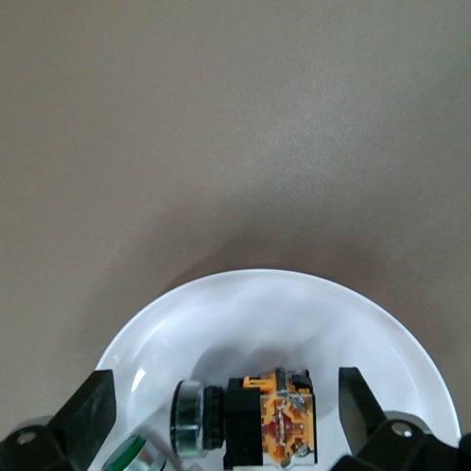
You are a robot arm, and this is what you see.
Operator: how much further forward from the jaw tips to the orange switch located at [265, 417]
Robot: 0.011 m
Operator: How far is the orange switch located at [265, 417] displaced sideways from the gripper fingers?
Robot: 0.017 m right
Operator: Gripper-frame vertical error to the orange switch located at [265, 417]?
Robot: 0.026 m down
